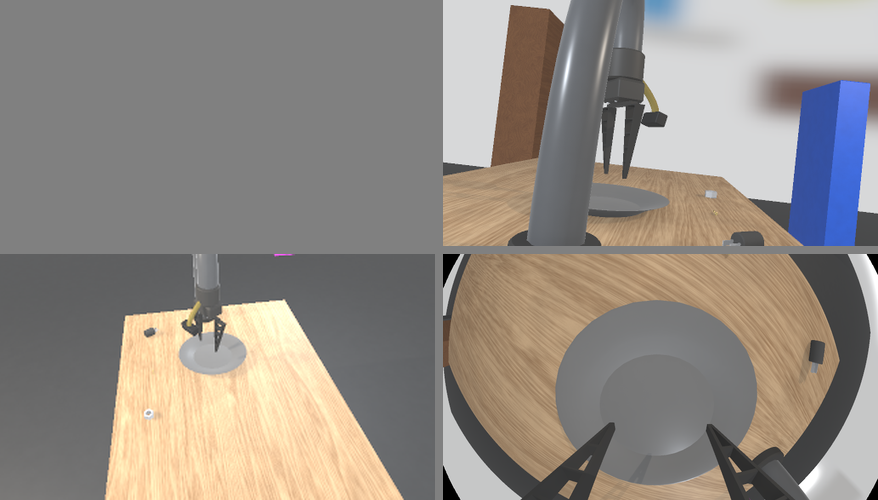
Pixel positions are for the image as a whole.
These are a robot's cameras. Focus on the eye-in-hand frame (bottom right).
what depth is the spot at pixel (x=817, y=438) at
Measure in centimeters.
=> 123.6 cm
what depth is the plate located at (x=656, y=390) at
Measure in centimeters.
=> 15.1 cm
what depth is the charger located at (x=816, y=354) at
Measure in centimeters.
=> 13.2 cm
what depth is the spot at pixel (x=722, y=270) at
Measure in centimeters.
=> 12.2 cm
